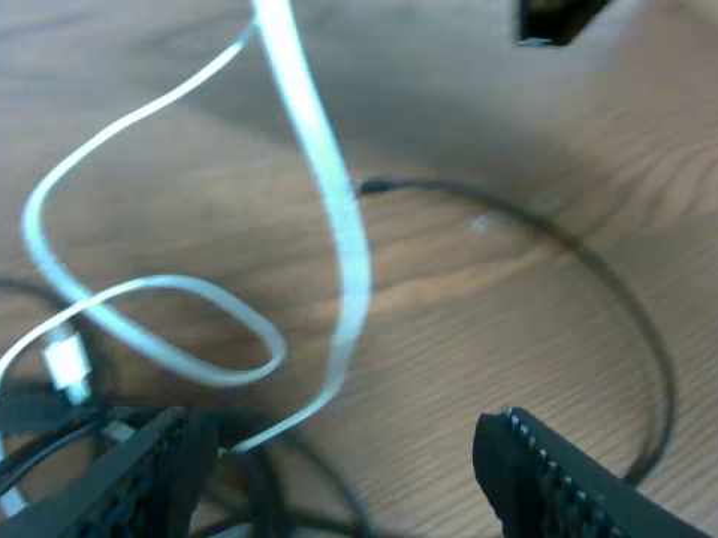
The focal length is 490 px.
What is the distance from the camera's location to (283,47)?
1.208 ft

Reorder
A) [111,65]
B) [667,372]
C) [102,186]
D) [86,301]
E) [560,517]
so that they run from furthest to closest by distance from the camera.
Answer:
[111,65]
[667,372]
[102,186]
[86,301]
[560,517]

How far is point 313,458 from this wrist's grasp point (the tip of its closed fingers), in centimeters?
12.7

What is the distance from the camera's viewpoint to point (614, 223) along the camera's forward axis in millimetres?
349

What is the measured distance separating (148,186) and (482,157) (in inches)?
8.90

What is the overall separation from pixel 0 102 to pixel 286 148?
167mm

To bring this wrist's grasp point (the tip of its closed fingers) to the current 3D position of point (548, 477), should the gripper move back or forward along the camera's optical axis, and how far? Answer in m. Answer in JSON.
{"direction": "back", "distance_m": 0.024}

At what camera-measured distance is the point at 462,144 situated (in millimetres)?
357

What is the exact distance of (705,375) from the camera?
0.958 feet

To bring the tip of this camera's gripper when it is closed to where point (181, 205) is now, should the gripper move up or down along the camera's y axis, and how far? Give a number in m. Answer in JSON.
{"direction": "up", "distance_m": 0.069}

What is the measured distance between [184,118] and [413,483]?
24.9 centimetres

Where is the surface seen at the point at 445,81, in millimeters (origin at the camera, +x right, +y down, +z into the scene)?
(69, -152, 395)

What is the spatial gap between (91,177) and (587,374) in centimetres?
29.4

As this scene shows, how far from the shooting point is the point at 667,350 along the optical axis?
29.6 centimetres

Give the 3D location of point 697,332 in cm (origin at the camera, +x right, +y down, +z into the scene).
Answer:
(21.5, 4.0, 31.0)

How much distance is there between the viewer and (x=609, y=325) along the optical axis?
11.62 inches

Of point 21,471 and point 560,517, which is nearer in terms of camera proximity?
point 560,517

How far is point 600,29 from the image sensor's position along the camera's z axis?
522 mm

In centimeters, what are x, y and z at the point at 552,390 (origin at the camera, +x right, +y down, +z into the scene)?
(10.3, 6.5, 26.0)

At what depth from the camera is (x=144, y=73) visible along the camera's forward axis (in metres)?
0.316

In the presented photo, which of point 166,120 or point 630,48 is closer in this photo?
point 166,120

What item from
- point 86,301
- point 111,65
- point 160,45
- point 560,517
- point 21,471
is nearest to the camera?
point 560,517

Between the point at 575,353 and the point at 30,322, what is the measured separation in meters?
0.278

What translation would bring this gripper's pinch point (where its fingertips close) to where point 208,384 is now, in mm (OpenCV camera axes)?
(-65, 19, 122)

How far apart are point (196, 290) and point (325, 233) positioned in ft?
0.261

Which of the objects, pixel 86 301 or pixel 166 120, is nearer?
pixel 86 301

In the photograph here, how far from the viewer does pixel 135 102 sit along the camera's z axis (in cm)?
30.0
